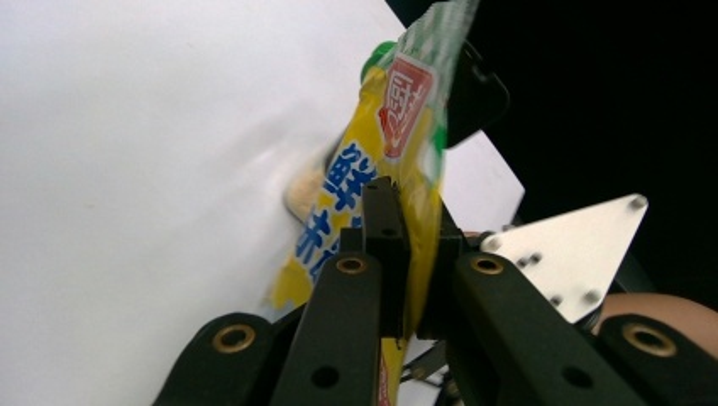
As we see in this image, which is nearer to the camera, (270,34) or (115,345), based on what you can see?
(115,345)

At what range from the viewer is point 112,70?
0.856 ft

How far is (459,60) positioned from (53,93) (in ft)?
0.89

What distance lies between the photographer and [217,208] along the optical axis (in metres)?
0.27

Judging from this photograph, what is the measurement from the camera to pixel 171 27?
300 millimetres

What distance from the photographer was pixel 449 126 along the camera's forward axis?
11.30 inches

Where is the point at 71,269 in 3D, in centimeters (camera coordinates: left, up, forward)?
(16.6, -3.8, 21.0)

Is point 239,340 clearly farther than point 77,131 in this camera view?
No

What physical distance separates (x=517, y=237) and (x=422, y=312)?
11.8 centimetres

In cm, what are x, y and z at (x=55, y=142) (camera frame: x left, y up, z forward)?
(18.8, 3.7, 22.6)

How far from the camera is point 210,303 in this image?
0.25 m

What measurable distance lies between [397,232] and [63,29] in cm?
29.7

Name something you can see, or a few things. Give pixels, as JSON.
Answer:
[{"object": "pouch", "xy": [398, 127]}]

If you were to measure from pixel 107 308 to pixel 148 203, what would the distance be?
0.229ft

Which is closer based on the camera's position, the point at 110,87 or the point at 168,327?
the point at 168,327

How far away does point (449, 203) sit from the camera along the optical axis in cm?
44.5

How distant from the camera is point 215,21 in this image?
1.079 ft

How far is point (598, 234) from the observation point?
0.604 feet
